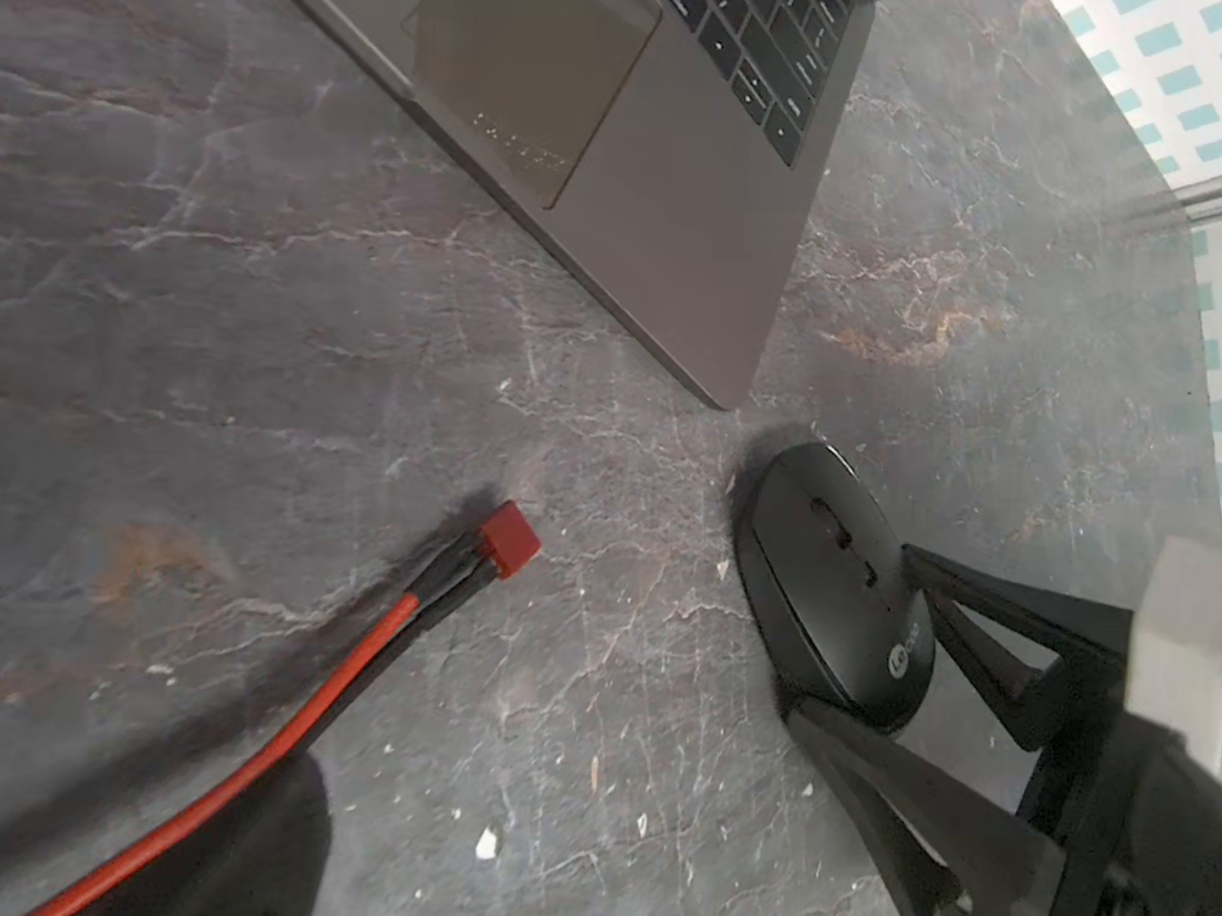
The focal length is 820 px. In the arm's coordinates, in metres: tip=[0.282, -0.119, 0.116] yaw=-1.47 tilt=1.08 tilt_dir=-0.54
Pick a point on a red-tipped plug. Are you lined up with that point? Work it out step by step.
Red-tipped plug: at (505, 538)
Spot straight below the gripper: (337, 729)
Error right in the image ~ 0.030 m
Error up in the image ~ 0.035 m
Image right, in the arm's axes = (cos(yaw), sin(yaw)) = (cos(-1.47), sin(-1.47)) = (0.101, -0.995)
Image up, in the arm's axes = (-sin(yaw), cos(yaw)) = (0.995, 0.101)
Move = error right * image right + error up * image up = 0.030 * (0.101, -0.995) + 0.035 * (0.995, 0.101) = (0.038, -0.026) m
Goal = tip + move = (0.282, -0.119) + (0.038, -0.026) = (0.320, -0.145) m
Distance to move = sqrt(0.038**2 + (-0.026)**2) = 0.046 m
Lined up (within 0.02 m)? 0.046 >= 0.02, so no
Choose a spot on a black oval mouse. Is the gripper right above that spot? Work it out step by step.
Black oval mouse: at (838, 610)
Spot straight below the gripper: (337, 729)
Error right in the image ~ 0.142 m
Error up in the image ~ 0.022 m
Image right, in the arm's axes = (cos(yaw), sin(yaw)) = (cos(-1.47), sin(-1.47)) = (0.101, -0.995)
Image up, in the arm's axes = (-sin(yaw), cos(yaw)) = (0.995, 0.101)
Move = error right * image right + error up * image up = 0.142 * (0.101, -0.995) + 0.022 * (0.995, 0.101) = (0.036, -0.139) m
Goal = tip + move = (0.282, -0.119) + (0.036, -0.139) = (0.318, -0.258) m
Distance to move = sqrt(0.036**2 + (-0.139)**2) = 0.144 m
Lined up (within 0.02 m)? 0.144 >= 0.02, so no
